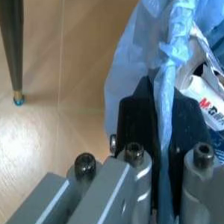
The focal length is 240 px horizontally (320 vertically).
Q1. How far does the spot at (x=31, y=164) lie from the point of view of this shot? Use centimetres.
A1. 79.8 centimetres

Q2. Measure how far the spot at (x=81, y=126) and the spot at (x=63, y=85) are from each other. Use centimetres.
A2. 12.2 centimetres

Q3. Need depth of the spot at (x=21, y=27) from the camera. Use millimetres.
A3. 495 millimetres

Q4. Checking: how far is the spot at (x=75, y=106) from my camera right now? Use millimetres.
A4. 850 millimetres

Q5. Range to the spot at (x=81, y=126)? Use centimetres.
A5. 84.6 centimetres

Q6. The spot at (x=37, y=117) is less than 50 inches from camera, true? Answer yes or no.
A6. yes

